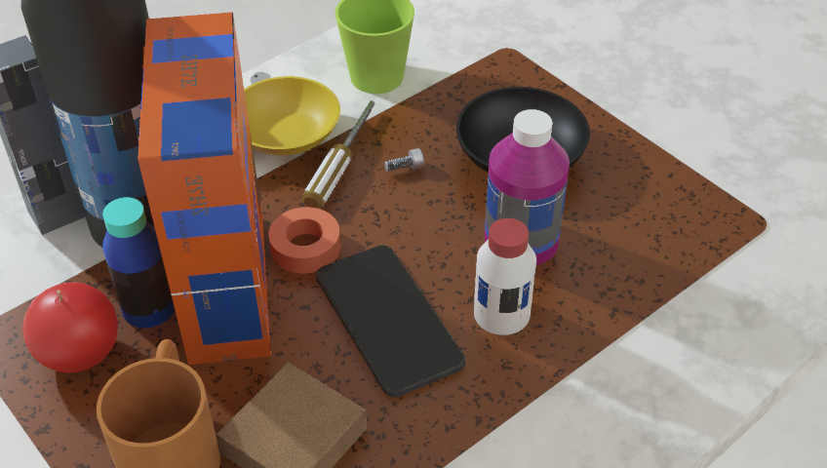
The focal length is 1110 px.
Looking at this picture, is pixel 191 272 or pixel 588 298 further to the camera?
pixel 588 298

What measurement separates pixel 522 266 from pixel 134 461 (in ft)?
1.032

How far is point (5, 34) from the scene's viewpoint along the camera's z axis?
2.734 metres

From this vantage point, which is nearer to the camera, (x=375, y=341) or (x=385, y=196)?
(x=375, y=341)

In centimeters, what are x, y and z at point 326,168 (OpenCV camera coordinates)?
(-7.8, -5.9, 99.7)

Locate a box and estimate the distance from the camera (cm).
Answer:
[204, 185], 73.7 cm

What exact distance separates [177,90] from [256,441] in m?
0.253

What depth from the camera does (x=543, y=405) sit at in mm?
846

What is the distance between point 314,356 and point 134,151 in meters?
0.215

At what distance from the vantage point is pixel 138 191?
904 millimetres

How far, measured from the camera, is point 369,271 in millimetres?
928

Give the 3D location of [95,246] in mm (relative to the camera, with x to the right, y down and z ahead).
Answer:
(-276, 11, 962)

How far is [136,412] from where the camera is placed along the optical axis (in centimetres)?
80.3

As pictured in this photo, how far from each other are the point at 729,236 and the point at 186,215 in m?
0.479

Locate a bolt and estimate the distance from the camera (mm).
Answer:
[408, 161], 1015 mm

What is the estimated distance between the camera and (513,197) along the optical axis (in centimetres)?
88.6

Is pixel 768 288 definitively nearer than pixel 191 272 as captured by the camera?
No

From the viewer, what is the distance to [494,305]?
34.13 inches

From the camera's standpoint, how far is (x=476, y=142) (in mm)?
1038
